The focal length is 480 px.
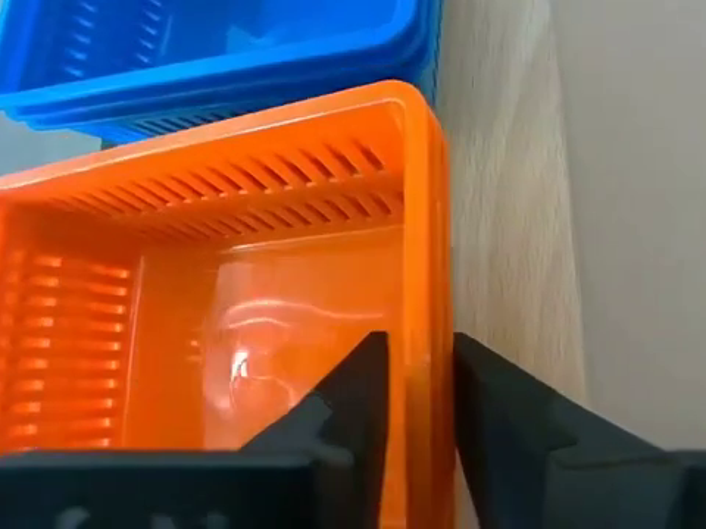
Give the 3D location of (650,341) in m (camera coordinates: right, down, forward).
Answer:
(0.118, 0.031, 0.182)

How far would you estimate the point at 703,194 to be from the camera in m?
0.186

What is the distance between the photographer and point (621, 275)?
19.2 cm

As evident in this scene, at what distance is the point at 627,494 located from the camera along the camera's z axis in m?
0.040

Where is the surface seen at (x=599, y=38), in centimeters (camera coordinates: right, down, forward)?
(11.6, -10.7, 21.9)

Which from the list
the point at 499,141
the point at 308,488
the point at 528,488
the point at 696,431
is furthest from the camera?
the point at 499,141

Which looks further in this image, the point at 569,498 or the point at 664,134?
the point at 664,134

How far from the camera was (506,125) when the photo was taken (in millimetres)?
226

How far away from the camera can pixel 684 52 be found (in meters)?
0.201

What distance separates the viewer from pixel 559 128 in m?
0.216

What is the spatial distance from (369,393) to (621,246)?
165 millimetres

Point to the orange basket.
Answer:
[194,294]

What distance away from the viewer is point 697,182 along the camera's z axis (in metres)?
0.188

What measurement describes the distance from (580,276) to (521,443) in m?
0.158

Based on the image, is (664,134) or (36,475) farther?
(664,134)

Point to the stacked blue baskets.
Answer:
(208, 53)

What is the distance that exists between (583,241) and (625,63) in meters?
0.086

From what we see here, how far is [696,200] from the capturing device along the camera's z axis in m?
0.186

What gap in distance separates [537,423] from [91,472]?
0.052 metres
